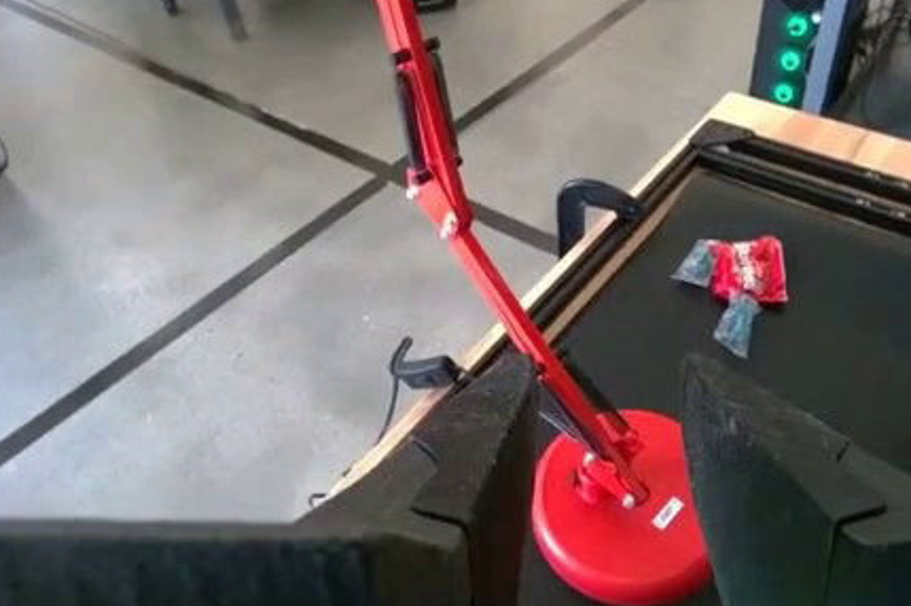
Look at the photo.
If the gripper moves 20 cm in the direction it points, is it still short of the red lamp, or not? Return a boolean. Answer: true
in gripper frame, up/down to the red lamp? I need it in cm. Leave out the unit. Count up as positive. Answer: -27.3
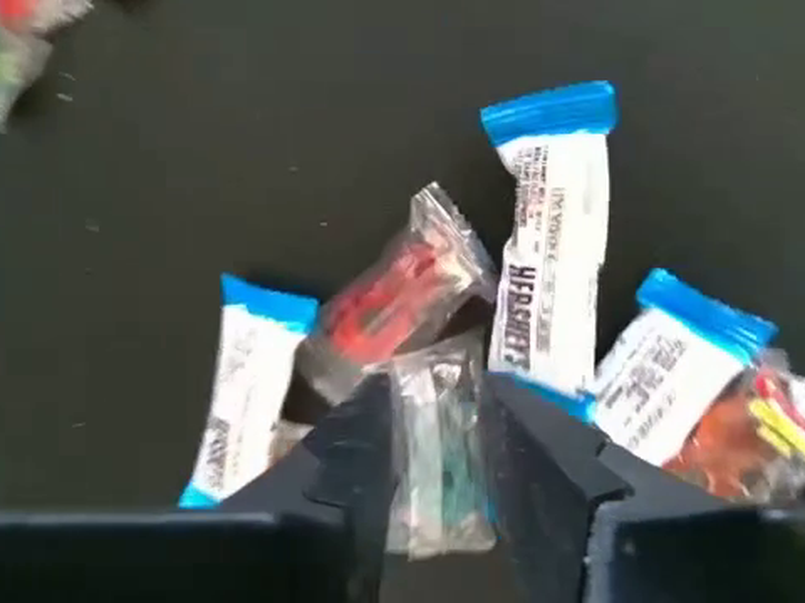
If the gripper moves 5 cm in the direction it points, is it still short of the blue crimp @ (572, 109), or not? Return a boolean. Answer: false
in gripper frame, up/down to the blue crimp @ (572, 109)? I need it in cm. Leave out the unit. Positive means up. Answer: 5.3
